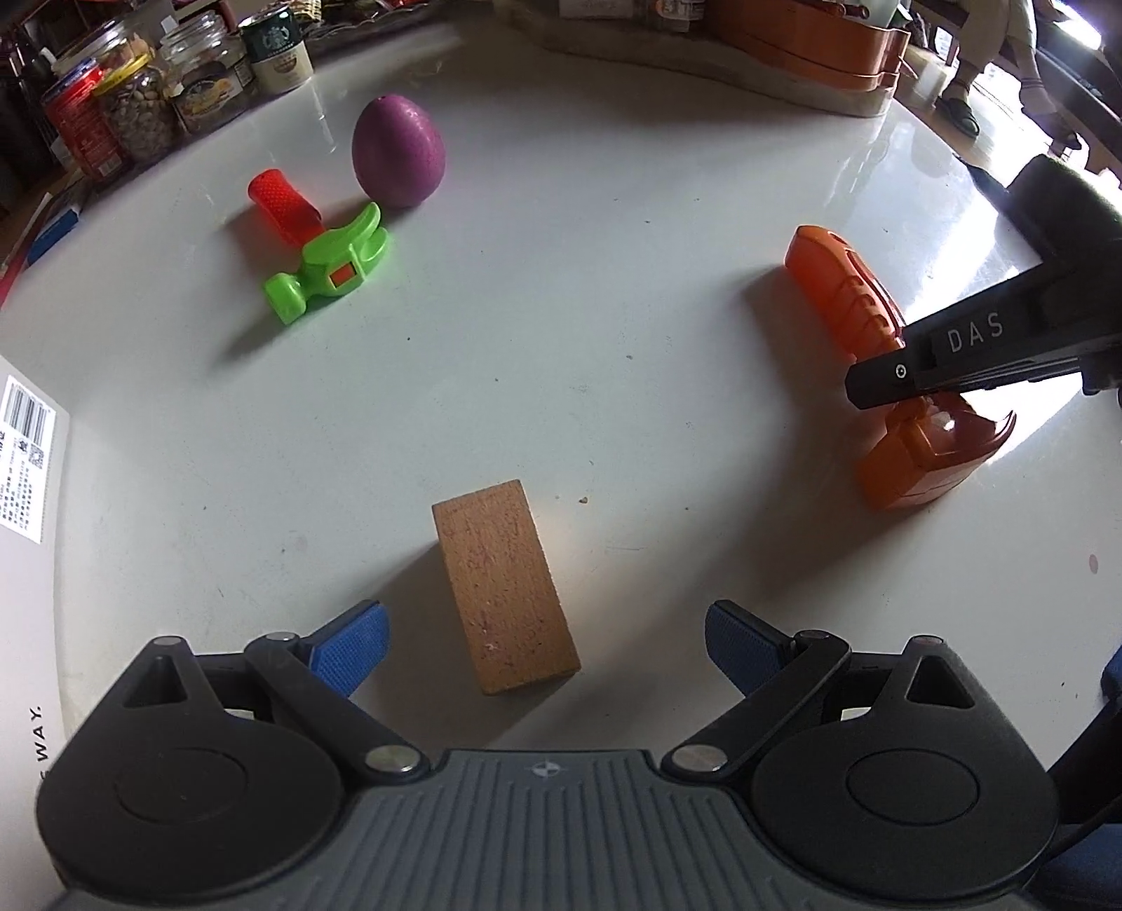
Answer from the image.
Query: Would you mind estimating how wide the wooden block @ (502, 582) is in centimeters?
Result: 2.8 cm
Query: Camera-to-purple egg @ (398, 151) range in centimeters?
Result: 21.0 cm
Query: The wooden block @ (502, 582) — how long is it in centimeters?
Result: 5.9 cm
